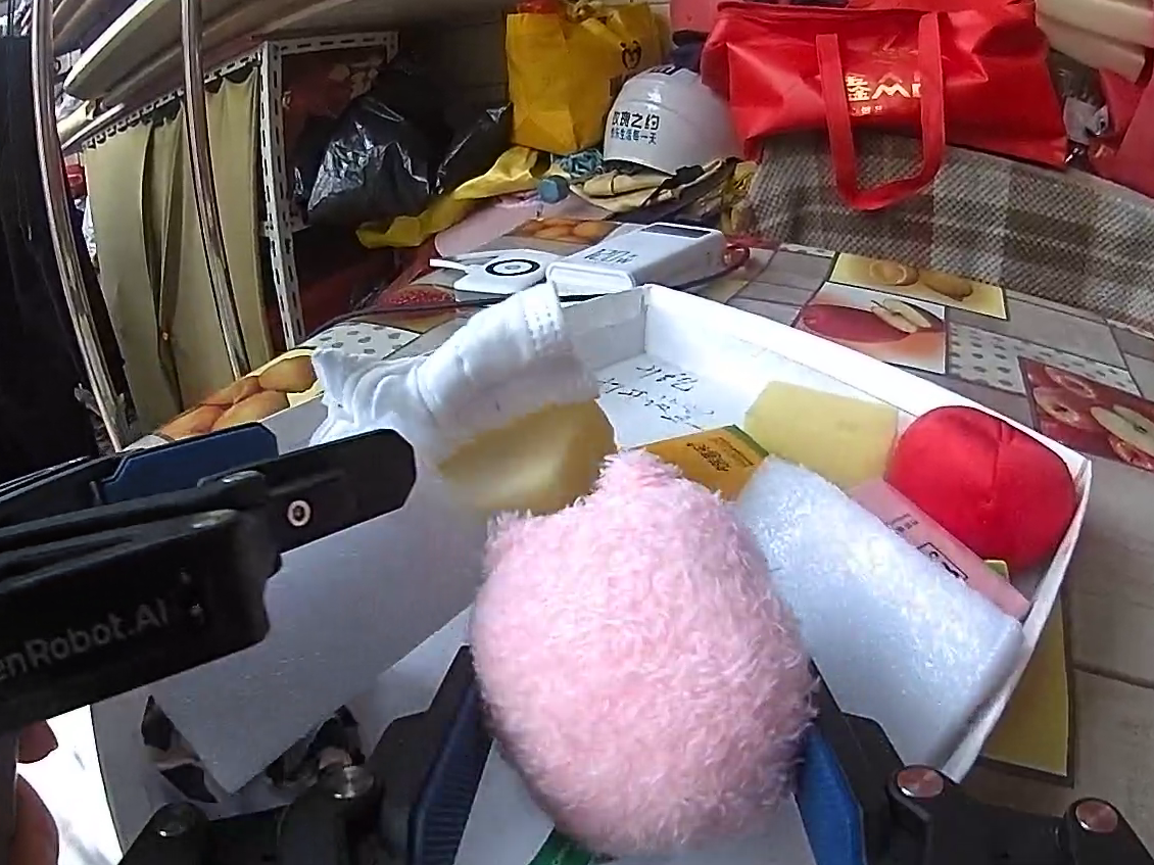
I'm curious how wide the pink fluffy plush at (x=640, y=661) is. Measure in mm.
about 52 mm

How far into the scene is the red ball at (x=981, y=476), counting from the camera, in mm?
about 180 mm

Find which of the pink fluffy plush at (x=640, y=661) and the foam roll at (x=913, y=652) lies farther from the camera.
the foam roll

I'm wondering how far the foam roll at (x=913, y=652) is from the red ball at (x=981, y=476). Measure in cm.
about 8.0 cm

